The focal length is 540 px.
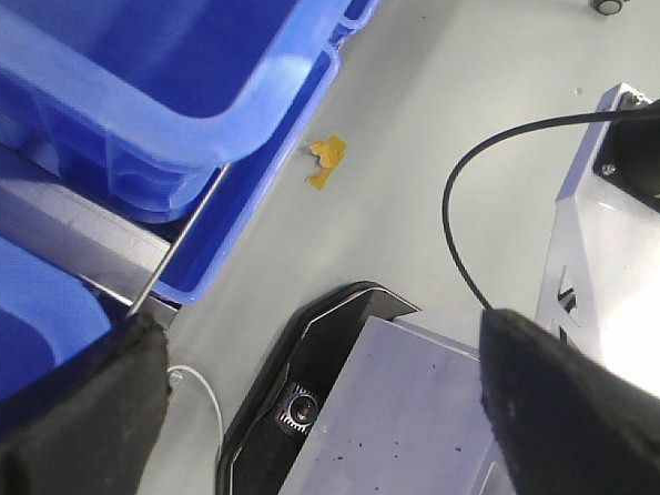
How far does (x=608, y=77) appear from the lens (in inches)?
54.90

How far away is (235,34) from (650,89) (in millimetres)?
1437

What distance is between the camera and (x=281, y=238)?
109.7 cm

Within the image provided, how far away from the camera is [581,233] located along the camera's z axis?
42.6 centimetres

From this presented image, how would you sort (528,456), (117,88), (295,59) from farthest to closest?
(295,59) > (117,88) > (528,456)

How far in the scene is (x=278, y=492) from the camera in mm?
933

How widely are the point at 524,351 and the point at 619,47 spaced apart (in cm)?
159.7

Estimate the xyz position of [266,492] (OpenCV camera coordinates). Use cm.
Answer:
(-10.7, 41.1, 94.1)

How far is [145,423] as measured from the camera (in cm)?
9.9

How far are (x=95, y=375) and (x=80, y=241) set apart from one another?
221 millimetres

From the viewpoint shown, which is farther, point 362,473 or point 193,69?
point 362,473

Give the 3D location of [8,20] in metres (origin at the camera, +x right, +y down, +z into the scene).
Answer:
(-0.088, -0.062, 0.146)

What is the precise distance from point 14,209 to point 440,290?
993 millimetres

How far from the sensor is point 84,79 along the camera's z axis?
0.151 m

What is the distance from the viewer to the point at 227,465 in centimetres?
96.8

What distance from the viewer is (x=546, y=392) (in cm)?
9.1

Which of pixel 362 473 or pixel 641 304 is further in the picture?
pixel 362 473

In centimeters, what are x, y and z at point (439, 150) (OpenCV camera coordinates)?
(24.9, -22.0, 122.9)

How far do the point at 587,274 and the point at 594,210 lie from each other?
0.055 m

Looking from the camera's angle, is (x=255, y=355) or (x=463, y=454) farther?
(x=255, y=355)

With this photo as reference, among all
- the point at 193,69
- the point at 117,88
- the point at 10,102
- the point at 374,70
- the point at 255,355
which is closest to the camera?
the point at 117,88

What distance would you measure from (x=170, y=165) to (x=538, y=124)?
0.977 ft

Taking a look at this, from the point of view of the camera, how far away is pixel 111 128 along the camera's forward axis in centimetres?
15.2
